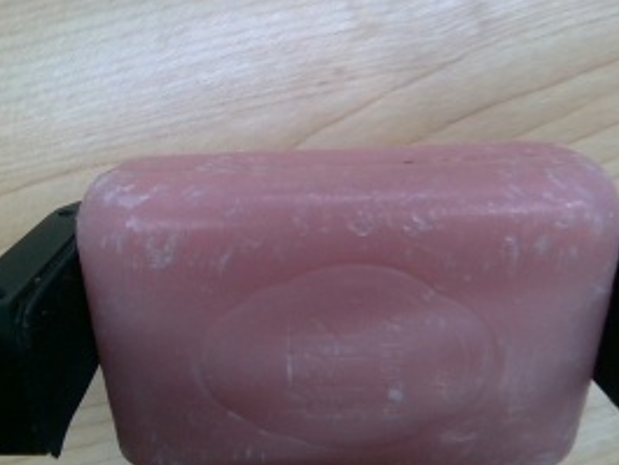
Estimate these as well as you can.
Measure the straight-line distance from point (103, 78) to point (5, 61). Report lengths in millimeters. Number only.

25

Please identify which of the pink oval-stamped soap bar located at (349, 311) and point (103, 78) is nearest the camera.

pink oval-stamped soap bar located at (349, 311)

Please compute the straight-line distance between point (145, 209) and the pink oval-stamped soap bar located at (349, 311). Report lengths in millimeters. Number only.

32

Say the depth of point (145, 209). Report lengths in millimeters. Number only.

68

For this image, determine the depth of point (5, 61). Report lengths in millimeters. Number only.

117

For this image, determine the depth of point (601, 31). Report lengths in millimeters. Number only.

125

